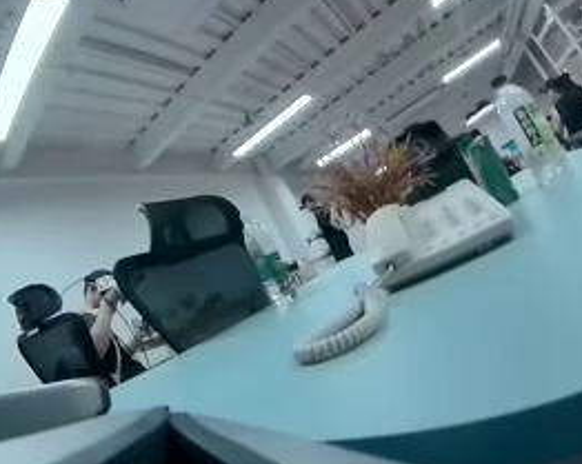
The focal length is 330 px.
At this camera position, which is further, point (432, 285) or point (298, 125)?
point (298, 125)

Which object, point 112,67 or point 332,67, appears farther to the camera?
point 332,67

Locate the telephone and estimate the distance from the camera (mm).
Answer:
(452, 229), 393 mm

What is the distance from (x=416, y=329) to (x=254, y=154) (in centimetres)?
500.0

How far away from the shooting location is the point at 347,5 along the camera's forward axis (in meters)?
3.41

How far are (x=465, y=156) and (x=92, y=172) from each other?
344.4 cm

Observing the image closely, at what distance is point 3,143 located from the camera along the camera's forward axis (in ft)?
7.43

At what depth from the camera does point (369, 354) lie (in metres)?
0.24

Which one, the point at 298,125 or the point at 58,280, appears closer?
the point at 58,280

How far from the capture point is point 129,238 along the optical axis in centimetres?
313.1

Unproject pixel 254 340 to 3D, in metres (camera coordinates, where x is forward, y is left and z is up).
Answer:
(0.478, 0.048, -0.158)

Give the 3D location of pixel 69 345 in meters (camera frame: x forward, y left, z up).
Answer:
(1.169, 0.910, -0.501)

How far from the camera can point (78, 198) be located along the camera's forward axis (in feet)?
9.23

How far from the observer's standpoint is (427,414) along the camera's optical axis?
138 mm

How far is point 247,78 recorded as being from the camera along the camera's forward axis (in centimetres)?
367.8

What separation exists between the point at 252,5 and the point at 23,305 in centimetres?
299.2

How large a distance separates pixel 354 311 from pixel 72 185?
3.34 m

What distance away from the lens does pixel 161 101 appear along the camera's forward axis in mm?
3186
